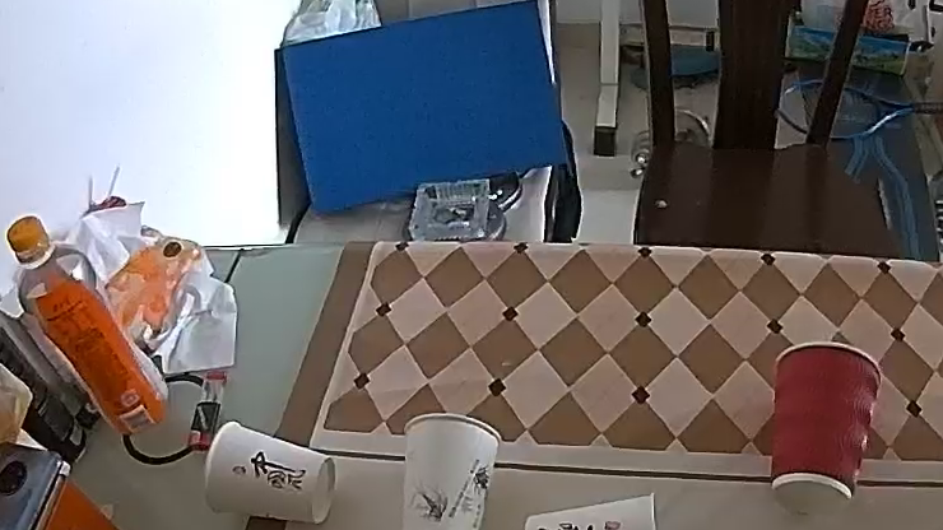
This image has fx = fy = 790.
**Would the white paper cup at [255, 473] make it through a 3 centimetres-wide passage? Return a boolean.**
False

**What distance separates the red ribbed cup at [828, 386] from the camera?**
Approximately 56.1 centimetres

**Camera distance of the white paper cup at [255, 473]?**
Approximately 56.8 centimetres

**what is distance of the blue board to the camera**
Approximately 123.5 centimetres

